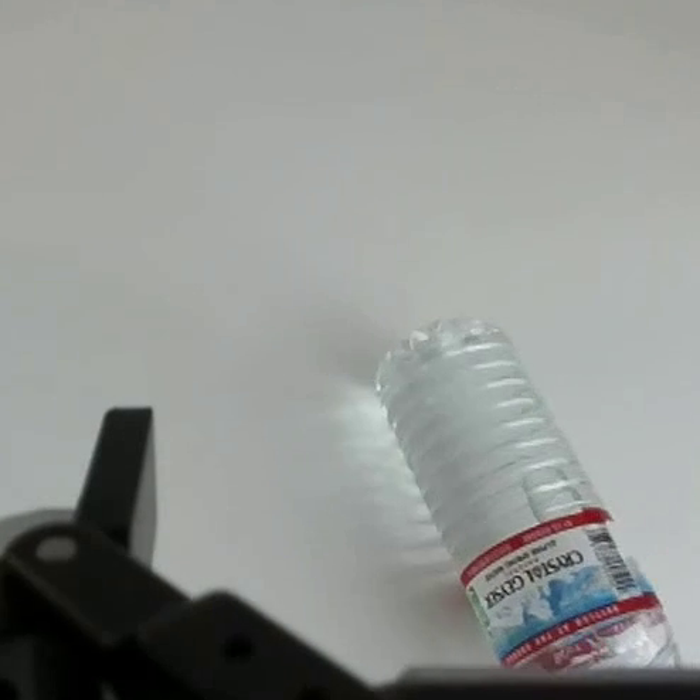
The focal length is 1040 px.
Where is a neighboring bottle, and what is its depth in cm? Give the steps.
Pixel: (556, 588)
Edges: (448, 548), (585, 477)
Span in the image = sqrt((585 - 448)^2 + (548 - 477)^2) = 154 px
True span: about 6.0 cm
Distance = focal length * true span / span in the image = 1040 * 6.0 / 154 = 40.5 cm
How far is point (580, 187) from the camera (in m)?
0.60
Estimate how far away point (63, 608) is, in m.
0.10
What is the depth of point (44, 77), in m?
0.58
